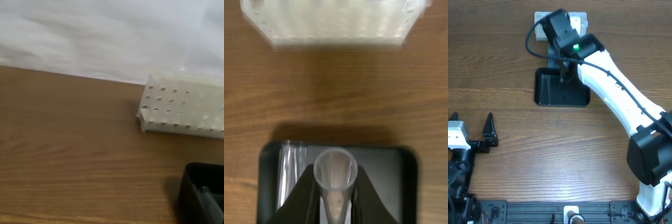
which is deeper the surface at x=65, y=35 or the surface at x=182, y=219 The surface at x=65, y=35.
which is deeper the surface at x=50, y=130 or the white wall at x=23, y=4 The white wall at x=23, y=4.
which is deeper the surface at x=103, y=120 or the surface at x=124, y=156 The surface at x=103, y=120.
